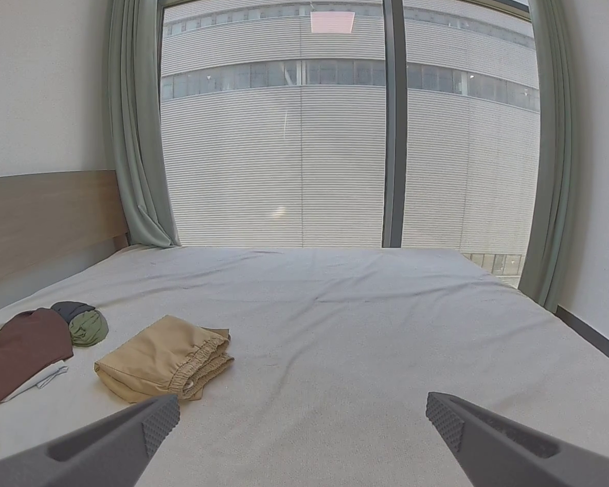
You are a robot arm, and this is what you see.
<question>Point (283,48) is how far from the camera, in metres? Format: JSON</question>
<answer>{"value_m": 1.37}</answer>
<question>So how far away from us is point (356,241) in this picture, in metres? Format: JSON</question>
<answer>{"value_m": 1.60}</answer>
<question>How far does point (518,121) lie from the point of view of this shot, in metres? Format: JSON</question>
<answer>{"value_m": 1.30}</answer>
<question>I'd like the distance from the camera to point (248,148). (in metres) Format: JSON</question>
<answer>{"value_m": 1.51}</answer>
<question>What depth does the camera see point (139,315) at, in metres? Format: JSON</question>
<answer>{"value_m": 0.69}</answer>
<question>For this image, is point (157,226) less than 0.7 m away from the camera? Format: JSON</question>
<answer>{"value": false}</answer>
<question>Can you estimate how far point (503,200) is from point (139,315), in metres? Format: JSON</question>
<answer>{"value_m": 1.91}</answer>
